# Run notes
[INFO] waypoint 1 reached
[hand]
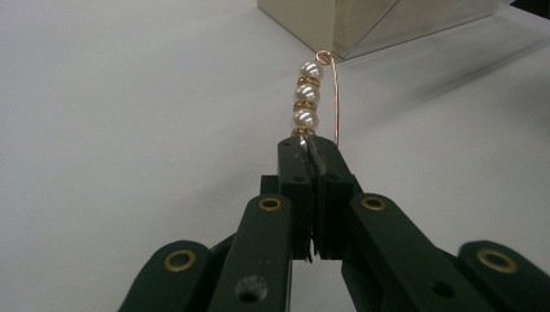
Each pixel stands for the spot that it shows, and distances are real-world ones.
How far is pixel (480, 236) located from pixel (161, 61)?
about 24.5 cm
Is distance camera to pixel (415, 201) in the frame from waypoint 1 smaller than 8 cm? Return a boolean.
false
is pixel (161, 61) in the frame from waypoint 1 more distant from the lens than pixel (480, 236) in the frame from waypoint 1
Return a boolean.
true
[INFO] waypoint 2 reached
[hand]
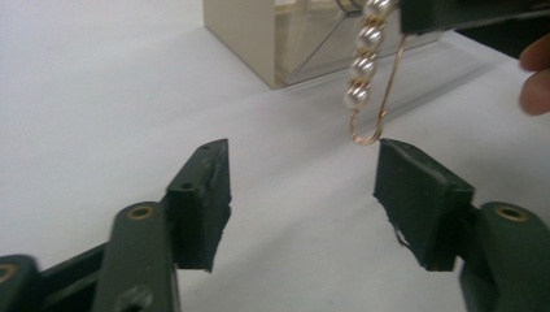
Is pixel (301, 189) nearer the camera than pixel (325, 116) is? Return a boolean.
true
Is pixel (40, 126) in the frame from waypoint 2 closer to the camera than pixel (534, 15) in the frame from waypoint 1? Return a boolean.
true
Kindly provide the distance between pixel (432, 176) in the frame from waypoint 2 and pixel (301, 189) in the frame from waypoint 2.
about 9.5 cm
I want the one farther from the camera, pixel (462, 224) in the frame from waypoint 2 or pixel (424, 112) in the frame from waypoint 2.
pixel (424, 112) in the frame from waypoint 2
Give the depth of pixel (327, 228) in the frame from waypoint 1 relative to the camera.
about 7.9 cm
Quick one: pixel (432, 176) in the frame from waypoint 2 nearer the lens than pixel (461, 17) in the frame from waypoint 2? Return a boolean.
true
